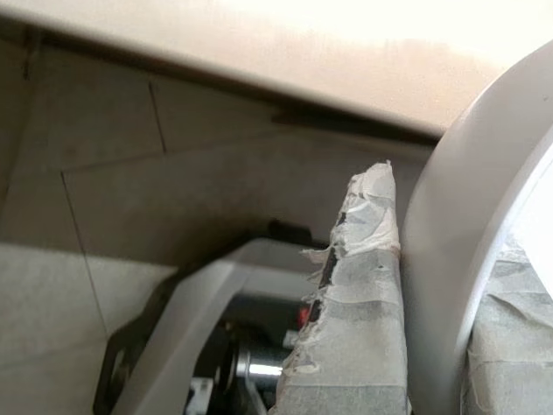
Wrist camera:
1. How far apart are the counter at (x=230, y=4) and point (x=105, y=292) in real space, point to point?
roughly 999 millimetres
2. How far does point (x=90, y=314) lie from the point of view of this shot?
roughly 1152 millimetres
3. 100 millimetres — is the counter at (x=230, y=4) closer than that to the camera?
no
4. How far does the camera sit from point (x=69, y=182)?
roughly 1103 millimetres
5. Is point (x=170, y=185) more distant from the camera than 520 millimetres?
yes
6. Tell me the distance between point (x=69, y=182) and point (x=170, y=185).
roughly 173 millimetres
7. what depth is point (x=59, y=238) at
roughly 1116 millimetres
